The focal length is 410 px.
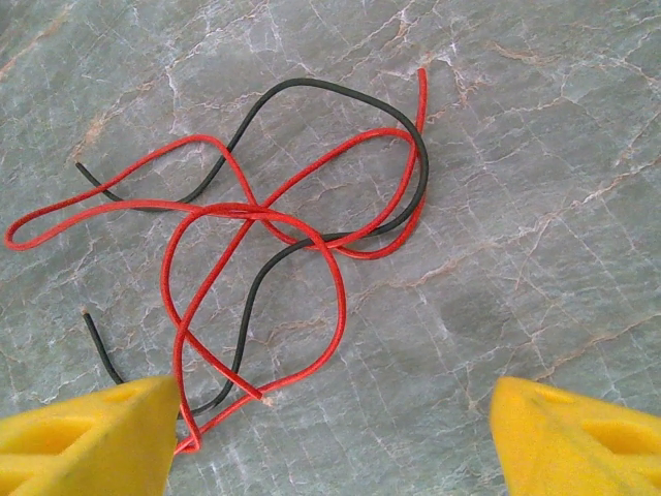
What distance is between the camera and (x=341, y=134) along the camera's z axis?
0.195 meters

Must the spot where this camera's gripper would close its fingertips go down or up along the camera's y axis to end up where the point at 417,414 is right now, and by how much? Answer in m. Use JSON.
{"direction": "down", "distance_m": 0.034}

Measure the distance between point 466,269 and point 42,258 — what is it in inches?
9.72

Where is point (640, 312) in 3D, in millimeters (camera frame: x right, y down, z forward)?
(111, 25, 144)

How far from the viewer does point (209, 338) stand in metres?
0.199

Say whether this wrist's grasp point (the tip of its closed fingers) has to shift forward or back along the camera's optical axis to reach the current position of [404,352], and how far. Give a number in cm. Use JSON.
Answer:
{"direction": "forward", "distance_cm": 7.5}

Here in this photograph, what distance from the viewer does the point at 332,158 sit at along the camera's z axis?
0.193 metres

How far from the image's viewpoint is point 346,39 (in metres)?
0.204

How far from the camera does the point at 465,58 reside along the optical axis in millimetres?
182

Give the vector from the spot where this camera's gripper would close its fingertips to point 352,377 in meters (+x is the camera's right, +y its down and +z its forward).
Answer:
(0.007, 0.022, 0.080)

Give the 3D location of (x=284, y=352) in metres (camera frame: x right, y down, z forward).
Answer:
(-0.023, 0.050, 0.185)

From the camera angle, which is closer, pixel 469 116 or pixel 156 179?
pixel 469 116

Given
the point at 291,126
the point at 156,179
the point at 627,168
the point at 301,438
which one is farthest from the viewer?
the point at 156,179

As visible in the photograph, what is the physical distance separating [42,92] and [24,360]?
177mm

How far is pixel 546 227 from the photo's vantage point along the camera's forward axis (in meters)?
0.159

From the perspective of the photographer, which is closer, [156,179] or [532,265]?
[532,265]

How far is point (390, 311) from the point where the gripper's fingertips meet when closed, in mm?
84

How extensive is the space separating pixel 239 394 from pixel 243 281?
0.053 m

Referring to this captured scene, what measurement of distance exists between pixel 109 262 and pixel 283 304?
0.367 feet

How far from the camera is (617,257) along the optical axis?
0.491ft

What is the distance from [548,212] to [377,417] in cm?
10.9

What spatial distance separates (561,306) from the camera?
0.153 meters

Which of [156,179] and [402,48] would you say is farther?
[156,179]

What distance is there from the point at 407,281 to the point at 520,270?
0.147 ft

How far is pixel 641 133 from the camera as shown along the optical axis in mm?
154

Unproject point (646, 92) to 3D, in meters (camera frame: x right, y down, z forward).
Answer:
(0.122, -0.059, 0.156)

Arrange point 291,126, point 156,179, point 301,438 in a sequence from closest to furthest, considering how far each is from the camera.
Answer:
1. point 301,438
2. point 291,126
3. point 156,179
